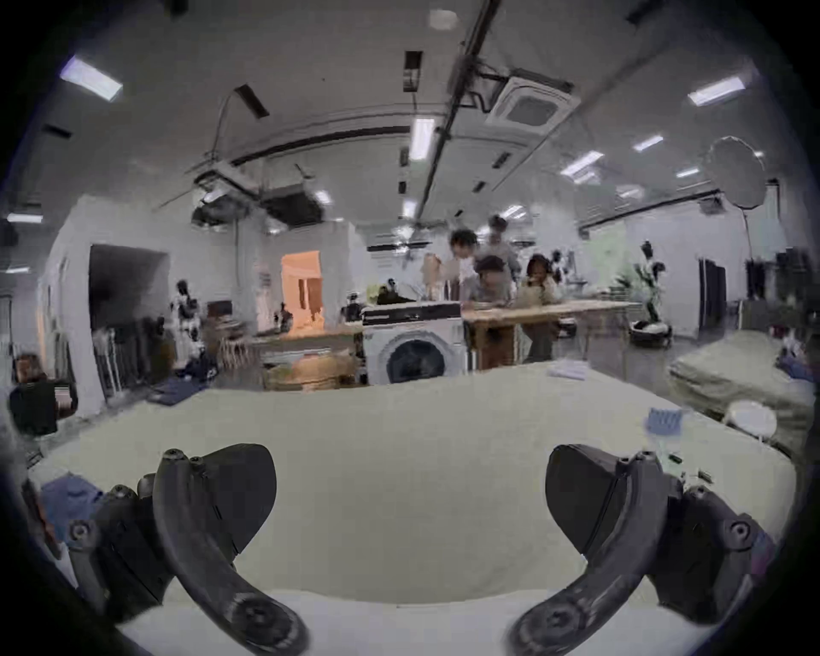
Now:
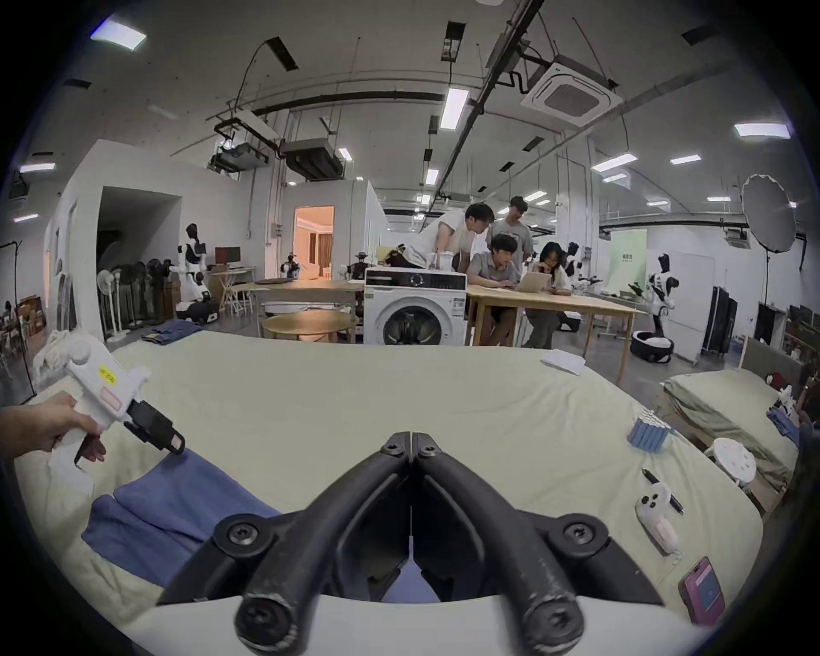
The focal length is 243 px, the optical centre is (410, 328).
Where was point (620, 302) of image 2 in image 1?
[611, 298]
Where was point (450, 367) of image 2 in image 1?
[462, 396]
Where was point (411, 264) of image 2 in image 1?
[404, 299]
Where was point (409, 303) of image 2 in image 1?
[409, 338]
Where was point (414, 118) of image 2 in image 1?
[384, 153]
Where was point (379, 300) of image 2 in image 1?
[379, 340]
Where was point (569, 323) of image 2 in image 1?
[565, 329]
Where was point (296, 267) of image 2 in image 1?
[289, 315]
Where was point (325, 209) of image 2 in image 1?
[310, 254]
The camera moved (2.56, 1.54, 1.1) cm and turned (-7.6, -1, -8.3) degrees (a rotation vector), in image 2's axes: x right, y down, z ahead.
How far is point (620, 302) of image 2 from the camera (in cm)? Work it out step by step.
Match in image 1: (611, 298)
Lens distortion: too large to triangulate
Depth ≈ 311.0 cm
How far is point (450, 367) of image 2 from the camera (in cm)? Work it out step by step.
Match in image 1: (462, 396)
Lens distortion: small
Corrected for the turn = (462, 396) rotated by (7.6, 1, 8.3) degrees = (457, 369)
Shift in x = 457 − 450 = 7 px, too small to triangulate
Depth ≈ 74.8 cm
